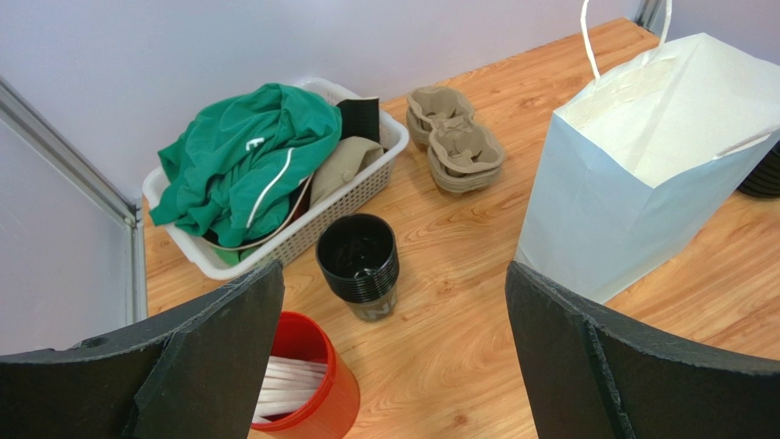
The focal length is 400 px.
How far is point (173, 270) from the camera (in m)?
0.620
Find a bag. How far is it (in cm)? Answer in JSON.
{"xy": [651, 196], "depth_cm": 29.9}
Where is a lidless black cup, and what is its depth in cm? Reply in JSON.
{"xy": [356, 244], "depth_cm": 49.4}
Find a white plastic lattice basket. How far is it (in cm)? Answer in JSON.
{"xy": [296, 238], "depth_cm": 54.8}
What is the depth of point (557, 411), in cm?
10.1
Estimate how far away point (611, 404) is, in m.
0.076
